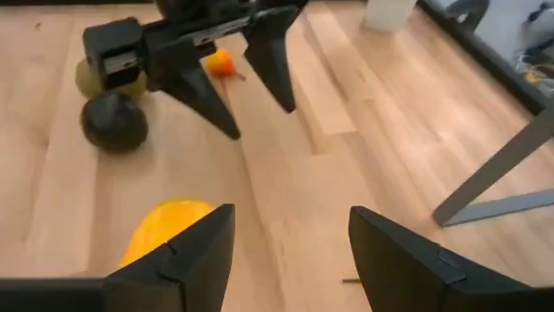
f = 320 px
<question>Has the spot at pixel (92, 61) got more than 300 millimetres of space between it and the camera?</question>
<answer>nope</answer>
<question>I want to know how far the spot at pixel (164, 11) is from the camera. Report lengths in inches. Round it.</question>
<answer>9 inches</answer>
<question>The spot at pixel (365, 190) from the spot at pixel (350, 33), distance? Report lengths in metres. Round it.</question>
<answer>0.30 metres</answer>
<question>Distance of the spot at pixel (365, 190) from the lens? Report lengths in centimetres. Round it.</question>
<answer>31 centimetres</answer>
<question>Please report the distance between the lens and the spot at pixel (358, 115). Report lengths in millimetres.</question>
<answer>382 millimetres</answer>
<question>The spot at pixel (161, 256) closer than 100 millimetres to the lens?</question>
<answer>yep</answer>
